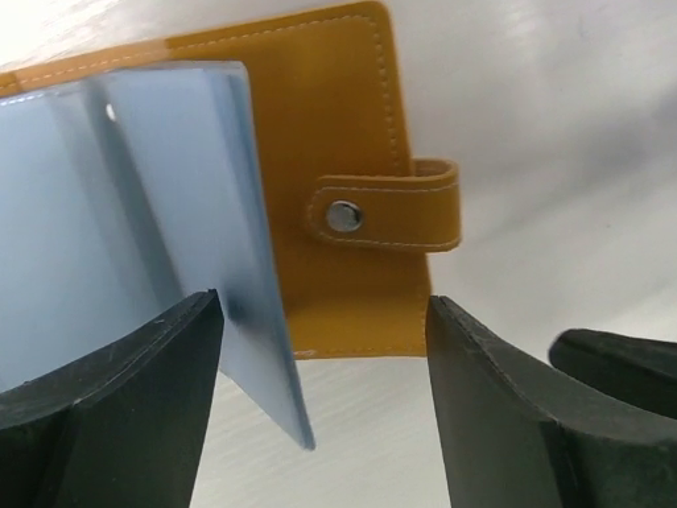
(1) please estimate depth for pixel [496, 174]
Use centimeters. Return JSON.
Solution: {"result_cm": 19.6}
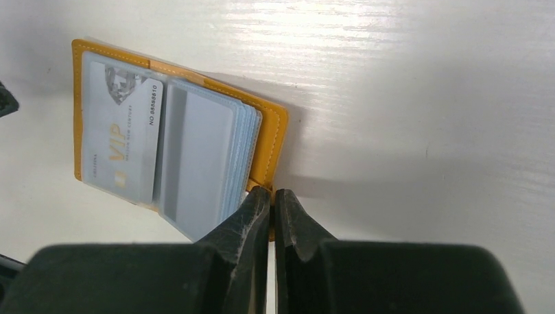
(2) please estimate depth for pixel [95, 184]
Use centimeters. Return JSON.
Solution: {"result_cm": 21.4}
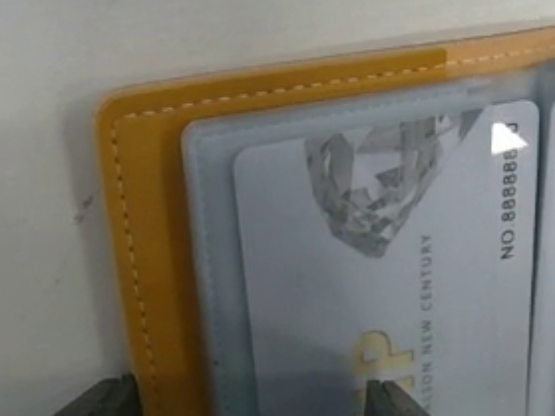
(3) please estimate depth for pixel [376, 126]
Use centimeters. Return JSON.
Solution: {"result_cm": 13.5}
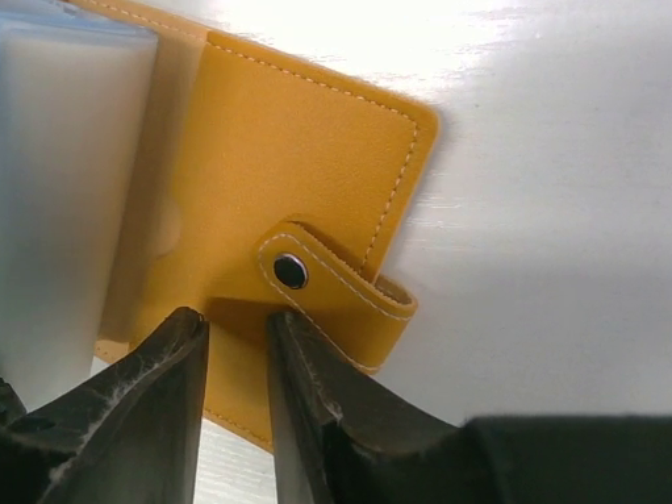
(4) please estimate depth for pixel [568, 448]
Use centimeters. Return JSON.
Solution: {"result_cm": 3.5}
